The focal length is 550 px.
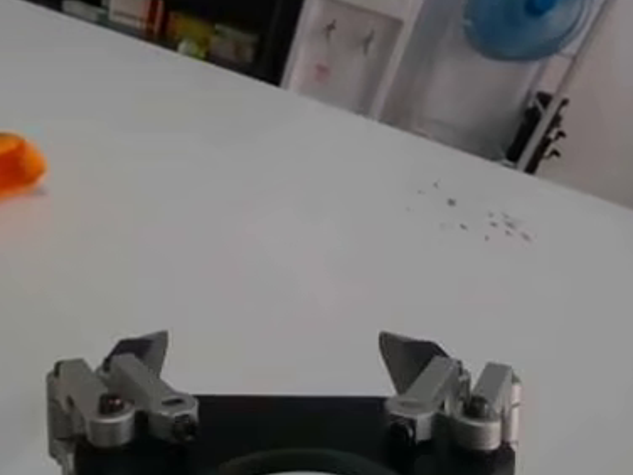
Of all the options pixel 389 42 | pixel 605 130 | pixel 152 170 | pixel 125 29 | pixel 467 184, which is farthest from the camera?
pixel 605 130

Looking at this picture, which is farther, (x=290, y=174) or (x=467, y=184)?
(x=467, y=184)

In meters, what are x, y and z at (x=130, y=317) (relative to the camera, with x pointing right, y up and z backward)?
(-0.098, -0.042, -0.281)

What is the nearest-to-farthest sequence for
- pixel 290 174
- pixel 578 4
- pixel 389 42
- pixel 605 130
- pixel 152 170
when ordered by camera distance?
pixel 152 170 → pixel 290 174 → pixel 578 4 → pixel 389 42 → pixel 605 130

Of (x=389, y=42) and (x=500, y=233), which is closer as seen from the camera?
(x=500, y=233)

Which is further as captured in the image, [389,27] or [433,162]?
[389,27]

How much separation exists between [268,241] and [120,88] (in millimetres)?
255

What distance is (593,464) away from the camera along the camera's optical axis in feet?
1.008

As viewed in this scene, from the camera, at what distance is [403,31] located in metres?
1.466

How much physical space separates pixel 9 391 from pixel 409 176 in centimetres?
41.2

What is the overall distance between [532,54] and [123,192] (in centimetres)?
133.4

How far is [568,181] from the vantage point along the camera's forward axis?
200.4cm

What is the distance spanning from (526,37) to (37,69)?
1227 millimetres

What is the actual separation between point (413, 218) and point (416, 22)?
4.408 ft

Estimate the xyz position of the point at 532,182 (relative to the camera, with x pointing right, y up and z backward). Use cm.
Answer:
(23.5, 6.1, -63.8)

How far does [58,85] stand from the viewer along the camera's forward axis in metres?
0.480

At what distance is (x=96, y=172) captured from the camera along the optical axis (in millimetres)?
381

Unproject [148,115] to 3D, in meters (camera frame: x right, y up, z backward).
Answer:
(-0.153, 0.111, -0.483)

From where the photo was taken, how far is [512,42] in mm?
1419

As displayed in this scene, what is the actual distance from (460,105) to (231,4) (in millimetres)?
842

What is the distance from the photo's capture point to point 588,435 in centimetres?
32.5

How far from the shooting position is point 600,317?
437 millimetres

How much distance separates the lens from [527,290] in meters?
0.437
